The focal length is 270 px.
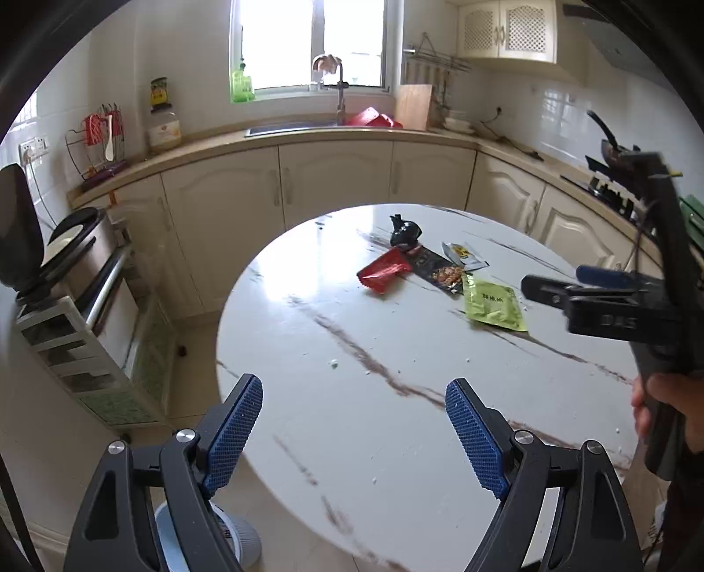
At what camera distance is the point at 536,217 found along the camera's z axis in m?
0.89

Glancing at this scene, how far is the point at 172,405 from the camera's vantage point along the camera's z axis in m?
0.94

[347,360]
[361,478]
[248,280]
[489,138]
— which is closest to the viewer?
[361,478]

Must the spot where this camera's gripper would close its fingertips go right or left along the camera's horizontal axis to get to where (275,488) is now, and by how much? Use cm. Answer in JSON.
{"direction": "left", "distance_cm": 6.6}

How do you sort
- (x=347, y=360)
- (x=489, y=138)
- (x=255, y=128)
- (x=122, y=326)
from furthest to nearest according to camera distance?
(x=489, y=138) > (x=255, y=128) > (x=122, y=326) > (x=347, y=360)

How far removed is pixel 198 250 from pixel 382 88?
1390 millimetres

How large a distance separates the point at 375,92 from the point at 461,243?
1.41m

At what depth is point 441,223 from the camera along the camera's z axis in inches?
21.05

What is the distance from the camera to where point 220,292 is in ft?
3.78

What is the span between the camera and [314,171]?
940mm

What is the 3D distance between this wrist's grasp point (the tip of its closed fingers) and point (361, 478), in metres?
0.12

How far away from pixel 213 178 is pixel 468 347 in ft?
3.15

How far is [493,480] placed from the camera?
6.7cm

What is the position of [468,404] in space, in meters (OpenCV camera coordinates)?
(0.041, 0.035, 0.094)

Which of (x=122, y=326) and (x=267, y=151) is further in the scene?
(x=267, y=151)

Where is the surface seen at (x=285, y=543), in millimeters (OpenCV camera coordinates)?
(-223, 732, 637)

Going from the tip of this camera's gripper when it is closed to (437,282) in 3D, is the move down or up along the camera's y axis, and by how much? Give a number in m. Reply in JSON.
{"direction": "up", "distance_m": 0.073}

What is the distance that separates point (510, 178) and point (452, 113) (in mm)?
746

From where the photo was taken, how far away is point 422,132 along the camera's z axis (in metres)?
1.02

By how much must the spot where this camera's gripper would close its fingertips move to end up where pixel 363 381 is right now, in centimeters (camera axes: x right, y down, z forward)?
(0.7, 3.4, 13.9)

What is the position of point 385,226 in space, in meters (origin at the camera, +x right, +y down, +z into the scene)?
(0.053, -0.155, 0.504)

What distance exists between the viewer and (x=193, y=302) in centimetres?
112.4

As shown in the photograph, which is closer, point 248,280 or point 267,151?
point 248,280

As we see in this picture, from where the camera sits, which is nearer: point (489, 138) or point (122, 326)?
point (122, 326)

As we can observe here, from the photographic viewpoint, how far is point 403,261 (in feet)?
1.33

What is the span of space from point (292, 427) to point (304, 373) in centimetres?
5.9

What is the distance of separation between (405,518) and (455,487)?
0.165 feet
